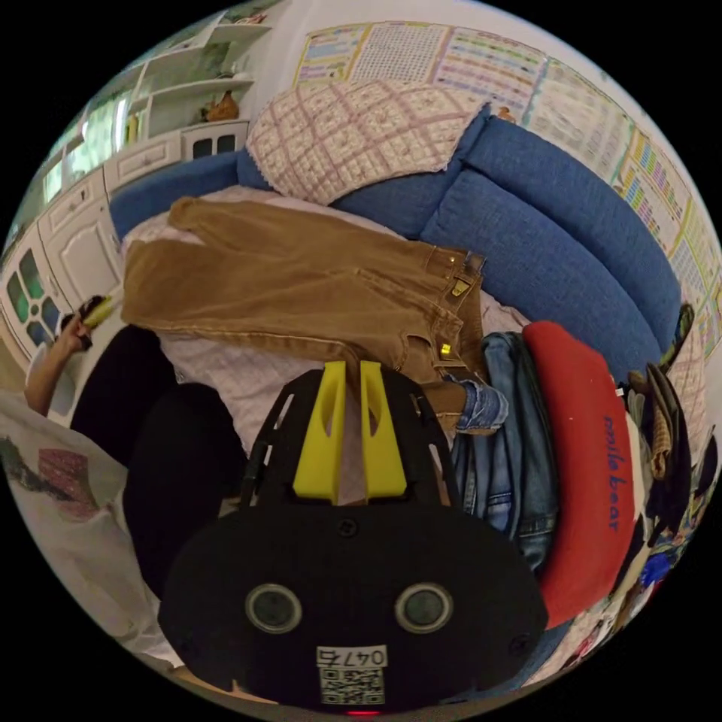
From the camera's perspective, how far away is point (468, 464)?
1.433 feet

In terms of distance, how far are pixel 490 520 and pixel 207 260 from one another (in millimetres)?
1229

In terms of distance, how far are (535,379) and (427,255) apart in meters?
0.80

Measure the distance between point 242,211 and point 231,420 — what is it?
1.24m

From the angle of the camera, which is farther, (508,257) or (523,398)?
(508,257)

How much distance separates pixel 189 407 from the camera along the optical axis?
1.333 feet

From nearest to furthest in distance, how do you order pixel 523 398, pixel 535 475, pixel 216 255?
pixel 535 475, pixel 523 398, pixel 216 255

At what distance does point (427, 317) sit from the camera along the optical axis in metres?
0.71

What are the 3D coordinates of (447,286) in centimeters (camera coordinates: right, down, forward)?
(37.3, -35.7, 86.2)

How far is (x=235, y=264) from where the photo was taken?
673 millimetres

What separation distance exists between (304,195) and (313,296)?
1.05 m

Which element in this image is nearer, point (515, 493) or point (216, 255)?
point (515, 493)

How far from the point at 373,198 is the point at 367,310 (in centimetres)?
82.0

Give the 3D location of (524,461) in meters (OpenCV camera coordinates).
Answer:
(0.322, 0.188, 0.324)

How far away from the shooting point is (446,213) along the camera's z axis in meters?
0.86

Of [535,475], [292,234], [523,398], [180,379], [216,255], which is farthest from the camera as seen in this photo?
[292,234]

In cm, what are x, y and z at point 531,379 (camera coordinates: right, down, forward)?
(38.6, 2.8, 39.5)

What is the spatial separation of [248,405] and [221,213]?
1223 mm

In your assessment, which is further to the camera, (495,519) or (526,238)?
(526,238)

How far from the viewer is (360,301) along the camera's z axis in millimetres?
675

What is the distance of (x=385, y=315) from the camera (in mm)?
658

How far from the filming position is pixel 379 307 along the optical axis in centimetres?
68.2

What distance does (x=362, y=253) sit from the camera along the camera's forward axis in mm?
871
